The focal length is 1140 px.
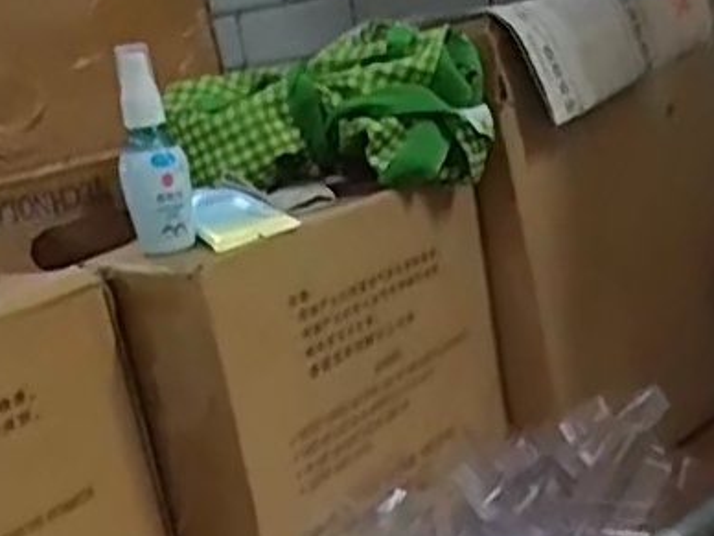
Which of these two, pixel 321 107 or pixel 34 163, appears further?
pixel 34 163

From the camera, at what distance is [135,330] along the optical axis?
0.66 metres

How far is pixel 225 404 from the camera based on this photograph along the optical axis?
64.2 cm

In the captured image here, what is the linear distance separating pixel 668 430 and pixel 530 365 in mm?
190

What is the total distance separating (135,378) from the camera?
0.66 metres

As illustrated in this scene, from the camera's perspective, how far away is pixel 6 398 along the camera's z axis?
1.972 ft

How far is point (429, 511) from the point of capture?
730mm

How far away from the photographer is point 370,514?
0.72 meters

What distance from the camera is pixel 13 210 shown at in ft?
2.70

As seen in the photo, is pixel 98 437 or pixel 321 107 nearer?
pixel 98 437

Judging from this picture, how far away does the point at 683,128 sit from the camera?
0.97m

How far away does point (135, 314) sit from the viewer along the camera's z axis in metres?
0.66

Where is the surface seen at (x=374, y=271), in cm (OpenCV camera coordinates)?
(1.1, 0.2, 73.9)

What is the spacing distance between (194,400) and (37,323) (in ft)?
0.32

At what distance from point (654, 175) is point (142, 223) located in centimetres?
47.2

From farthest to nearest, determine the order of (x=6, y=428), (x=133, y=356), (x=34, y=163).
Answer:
(x=34, y=163)
(x=133, y=356)
(x=6, y=428)

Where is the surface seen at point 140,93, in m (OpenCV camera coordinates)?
(-0.124, -0.100, 0.657)

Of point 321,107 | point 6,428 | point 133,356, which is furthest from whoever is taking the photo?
point 321,107

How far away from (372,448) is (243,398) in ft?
0.43

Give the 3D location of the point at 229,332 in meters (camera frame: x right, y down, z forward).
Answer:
(-0.071, 0.036, 0.631)

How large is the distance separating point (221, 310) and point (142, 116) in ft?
0.41

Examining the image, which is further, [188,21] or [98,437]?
[188,21]
